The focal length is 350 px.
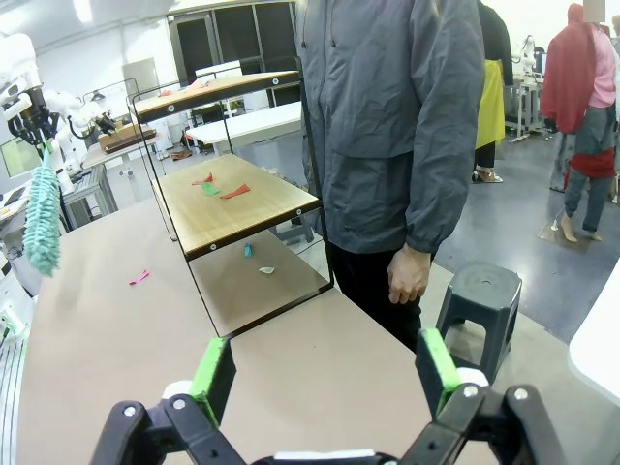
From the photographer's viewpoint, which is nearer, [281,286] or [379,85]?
[379,85]

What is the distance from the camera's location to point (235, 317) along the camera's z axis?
1.801 ft

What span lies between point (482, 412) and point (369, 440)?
0.300 m

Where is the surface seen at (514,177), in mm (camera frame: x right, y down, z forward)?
(1776, -550, 2629)

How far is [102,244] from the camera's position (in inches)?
34.01

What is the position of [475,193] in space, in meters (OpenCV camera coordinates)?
(1.293, -0.375, 2.504)

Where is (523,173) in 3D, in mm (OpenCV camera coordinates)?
(1896, -598, 2653)

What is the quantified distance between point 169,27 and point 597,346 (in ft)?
22.152

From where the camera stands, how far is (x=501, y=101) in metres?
2.315

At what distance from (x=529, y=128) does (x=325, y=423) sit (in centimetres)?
452.9

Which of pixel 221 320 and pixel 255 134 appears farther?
pixel 255 134

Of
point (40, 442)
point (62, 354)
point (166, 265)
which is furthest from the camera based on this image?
point (166, 265)

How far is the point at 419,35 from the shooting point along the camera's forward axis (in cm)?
46.3

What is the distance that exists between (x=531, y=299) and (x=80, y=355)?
5.701 feet

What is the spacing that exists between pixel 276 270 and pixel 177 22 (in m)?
6.452

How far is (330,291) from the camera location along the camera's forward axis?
0.573m

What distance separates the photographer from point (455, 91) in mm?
468

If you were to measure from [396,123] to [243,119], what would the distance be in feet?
6.032

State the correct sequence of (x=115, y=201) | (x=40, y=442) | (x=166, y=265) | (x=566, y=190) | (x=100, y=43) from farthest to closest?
(x=100, y=43), (x=115, y=201), (x=566, y=190), (x=166, y=265), (x=40, y=442)

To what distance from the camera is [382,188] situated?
629 millimetres

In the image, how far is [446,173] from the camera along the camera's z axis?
51.7cm

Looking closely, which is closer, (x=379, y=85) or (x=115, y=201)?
(x=379, y=85)

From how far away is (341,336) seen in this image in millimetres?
481
